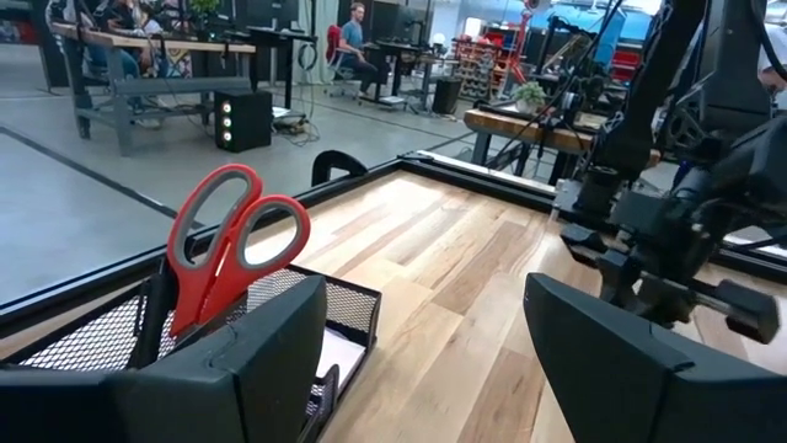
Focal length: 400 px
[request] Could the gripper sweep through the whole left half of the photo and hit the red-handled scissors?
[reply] yes
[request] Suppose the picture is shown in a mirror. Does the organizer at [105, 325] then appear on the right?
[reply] yes
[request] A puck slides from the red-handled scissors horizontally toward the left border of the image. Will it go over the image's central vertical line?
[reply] no
